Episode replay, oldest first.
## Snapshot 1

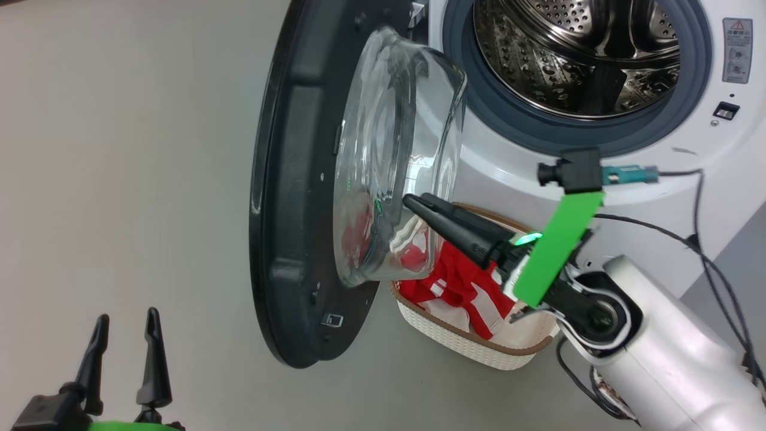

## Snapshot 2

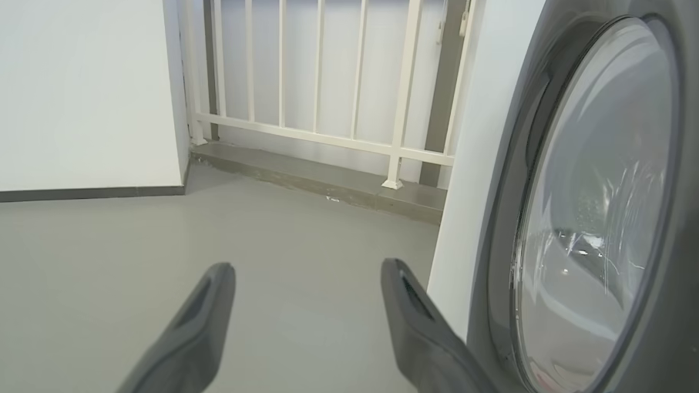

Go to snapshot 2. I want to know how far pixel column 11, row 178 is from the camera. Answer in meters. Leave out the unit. 1.33
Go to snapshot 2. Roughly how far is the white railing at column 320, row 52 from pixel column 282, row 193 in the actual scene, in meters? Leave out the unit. 0.56
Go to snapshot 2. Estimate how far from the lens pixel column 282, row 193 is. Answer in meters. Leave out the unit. 1.54
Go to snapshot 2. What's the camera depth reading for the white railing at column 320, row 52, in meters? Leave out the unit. 1.40
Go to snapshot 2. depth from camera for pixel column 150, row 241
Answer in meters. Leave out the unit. 1.11
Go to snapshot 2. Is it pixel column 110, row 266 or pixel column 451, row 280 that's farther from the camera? pixel column 110, row 266
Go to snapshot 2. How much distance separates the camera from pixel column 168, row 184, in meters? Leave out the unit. 1.46
